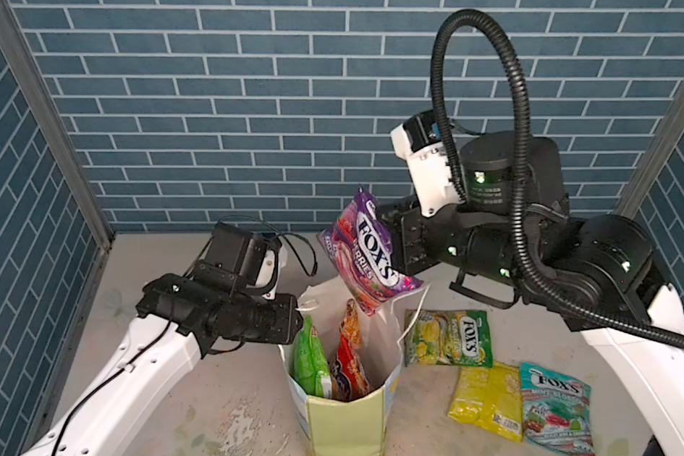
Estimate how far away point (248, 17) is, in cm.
88.5
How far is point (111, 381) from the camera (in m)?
0.472
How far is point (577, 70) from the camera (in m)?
0.971
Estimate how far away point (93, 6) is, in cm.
87.4
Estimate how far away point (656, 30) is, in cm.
91.3
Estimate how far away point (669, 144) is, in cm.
106.8
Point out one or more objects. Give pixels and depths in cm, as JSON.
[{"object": "yellow snack packet", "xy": [491, 397], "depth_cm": 94.3}, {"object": "red snack packet", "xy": [346, 376], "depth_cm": 85.4}, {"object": "teal Fox's candy packet", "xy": [558, 409], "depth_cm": 90.8}, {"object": "green Fox's spring tea packet", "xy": [448, 337], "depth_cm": 101.1}]
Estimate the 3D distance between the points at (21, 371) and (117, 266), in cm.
33.0
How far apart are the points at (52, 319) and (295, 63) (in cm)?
68.6
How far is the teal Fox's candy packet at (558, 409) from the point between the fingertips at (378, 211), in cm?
53.8
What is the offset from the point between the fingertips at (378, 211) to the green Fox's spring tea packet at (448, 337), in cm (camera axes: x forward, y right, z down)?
40.9, 16.2, 18.4
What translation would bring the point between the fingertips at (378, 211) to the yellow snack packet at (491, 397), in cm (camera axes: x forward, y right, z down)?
34.2, 22.4, 28.4
